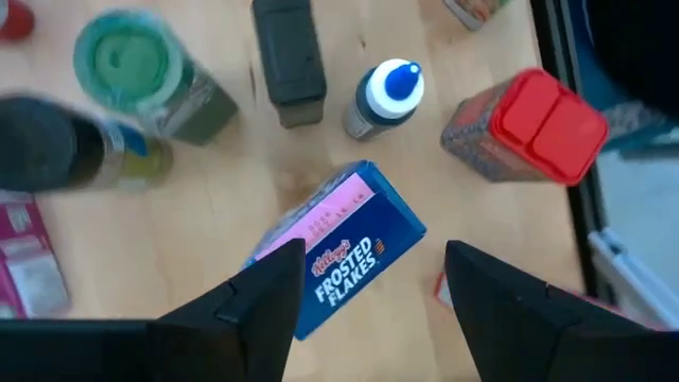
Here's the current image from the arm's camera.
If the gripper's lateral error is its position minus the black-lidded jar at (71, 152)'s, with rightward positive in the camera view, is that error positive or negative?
Positive.
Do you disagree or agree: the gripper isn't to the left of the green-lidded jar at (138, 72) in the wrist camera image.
Agree.
